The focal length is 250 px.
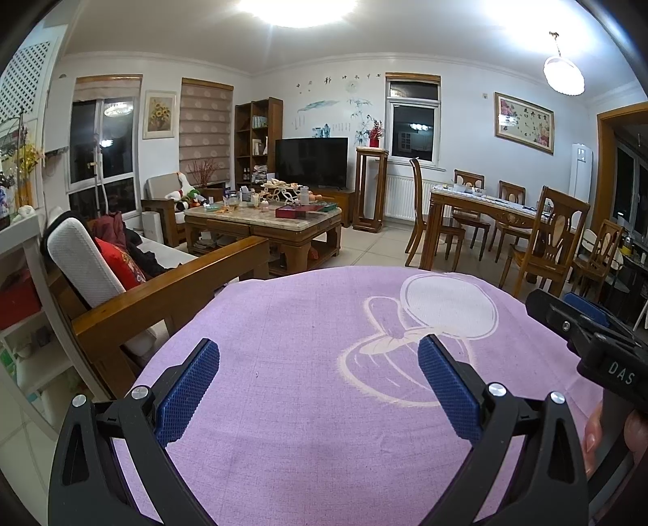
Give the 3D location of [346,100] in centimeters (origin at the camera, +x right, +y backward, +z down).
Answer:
(42.8, -313.3, -259.8)

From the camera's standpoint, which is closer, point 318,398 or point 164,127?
point 318,398

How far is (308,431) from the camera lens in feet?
0.58

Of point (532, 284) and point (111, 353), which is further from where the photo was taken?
point (532, 284)

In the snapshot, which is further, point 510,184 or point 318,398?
point 510,184

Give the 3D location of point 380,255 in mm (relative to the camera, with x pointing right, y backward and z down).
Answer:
(643, -2534, -173)

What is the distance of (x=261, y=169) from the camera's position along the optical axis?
3791 millimetres

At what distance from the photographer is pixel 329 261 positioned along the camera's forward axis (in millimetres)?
2321

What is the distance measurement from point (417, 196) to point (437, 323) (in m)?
2.05

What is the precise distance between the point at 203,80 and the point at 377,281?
4.26 metres

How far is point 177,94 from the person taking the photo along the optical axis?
249.2cm

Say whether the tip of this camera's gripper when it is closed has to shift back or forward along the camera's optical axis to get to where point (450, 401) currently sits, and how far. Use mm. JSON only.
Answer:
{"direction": "back", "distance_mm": 57}

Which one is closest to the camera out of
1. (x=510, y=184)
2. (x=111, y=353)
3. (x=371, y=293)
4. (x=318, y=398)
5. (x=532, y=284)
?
(x=318, y=398)

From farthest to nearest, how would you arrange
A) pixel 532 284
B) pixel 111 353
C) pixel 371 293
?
pixel 532 284
pixel 111 353
pixel 371 293

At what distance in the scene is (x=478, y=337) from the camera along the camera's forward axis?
0.913 ft

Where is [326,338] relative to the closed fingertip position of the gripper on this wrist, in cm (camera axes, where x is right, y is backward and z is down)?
(1.0, -15.8, 4.3)

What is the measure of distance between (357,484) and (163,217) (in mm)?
3016

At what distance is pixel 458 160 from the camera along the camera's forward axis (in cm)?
281.7

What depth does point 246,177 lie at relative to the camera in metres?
4.01

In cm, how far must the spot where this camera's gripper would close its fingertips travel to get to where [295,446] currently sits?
11.0

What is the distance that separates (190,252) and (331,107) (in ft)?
9.67

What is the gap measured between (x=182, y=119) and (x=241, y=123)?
1159 mm

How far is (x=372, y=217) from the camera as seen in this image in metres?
3.42

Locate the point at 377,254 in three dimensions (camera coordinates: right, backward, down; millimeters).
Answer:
(612, -2532, -177)

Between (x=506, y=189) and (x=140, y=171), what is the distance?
4890mm

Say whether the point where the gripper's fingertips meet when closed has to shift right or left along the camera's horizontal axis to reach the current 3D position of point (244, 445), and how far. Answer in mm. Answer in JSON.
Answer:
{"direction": "left", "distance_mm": 59}

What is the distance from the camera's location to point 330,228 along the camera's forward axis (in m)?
2.15
